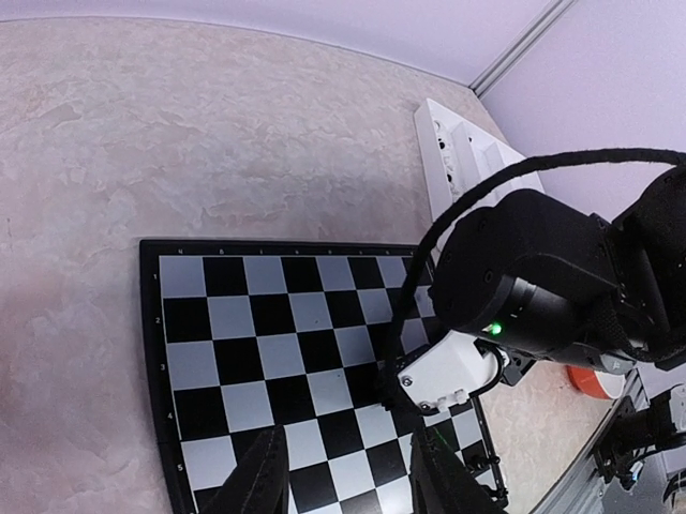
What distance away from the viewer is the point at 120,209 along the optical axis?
0.27 metres

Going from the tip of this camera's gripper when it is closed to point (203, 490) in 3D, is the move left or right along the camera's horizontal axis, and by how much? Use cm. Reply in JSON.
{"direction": "left", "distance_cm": 8.8}

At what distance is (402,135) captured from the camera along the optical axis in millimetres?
514

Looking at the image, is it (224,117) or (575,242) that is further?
(224,117)

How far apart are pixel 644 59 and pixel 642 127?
144 millimetres

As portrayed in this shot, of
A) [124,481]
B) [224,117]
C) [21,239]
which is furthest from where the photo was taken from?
[224,117]

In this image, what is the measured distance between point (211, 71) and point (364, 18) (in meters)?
0.32

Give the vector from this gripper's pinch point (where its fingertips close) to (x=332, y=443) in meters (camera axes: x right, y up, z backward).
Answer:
(-0.009, -0.081, -0.152)

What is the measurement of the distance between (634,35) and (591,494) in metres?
0.82

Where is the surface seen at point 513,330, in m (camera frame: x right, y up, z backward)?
(0.075, -0.032, -0.155)

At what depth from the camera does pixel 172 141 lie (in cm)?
31.8

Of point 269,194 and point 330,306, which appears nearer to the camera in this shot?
point 330,306

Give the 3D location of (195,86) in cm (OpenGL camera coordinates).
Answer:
(-16.4, 18.9, -36.7)

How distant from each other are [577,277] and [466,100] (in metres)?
0.70

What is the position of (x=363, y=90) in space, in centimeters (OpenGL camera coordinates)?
(2.9, 24.7, -52.4)

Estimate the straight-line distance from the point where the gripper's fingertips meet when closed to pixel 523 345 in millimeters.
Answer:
109

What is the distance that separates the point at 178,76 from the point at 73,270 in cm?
25.1

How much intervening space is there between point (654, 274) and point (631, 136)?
2.164 ft

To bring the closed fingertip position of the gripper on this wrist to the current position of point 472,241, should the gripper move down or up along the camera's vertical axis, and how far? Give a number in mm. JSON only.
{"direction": "up", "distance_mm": 58}

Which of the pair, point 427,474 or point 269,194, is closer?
point 427,474

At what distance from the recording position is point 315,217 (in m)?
0.36

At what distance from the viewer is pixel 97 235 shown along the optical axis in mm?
246

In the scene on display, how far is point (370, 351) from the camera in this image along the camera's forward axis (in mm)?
299

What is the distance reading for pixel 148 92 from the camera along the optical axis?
13.03 inches

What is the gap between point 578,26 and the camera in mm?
601

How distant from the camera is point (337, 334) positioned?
0.29 m

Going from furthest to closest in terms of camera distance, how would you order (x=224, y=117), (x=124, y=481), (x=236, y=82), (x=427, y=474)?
1. (x=236, y=82)
2. (x=224, y=117)
3. (x=124, y=481)
4. (x=427, y=474)
